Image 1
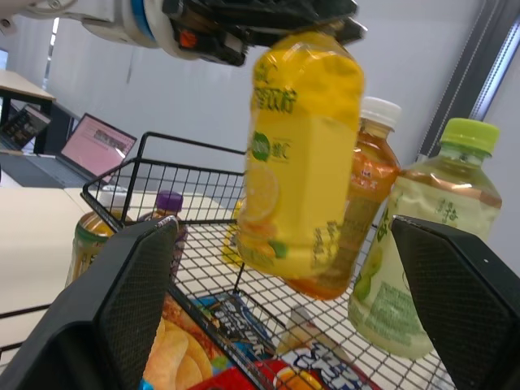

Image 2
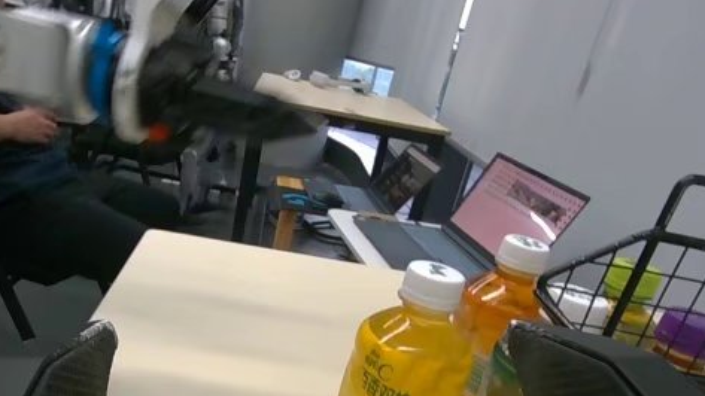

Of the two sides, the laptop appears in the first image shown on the left.
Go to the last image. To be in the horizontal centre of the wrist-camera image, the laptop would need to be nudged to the left.
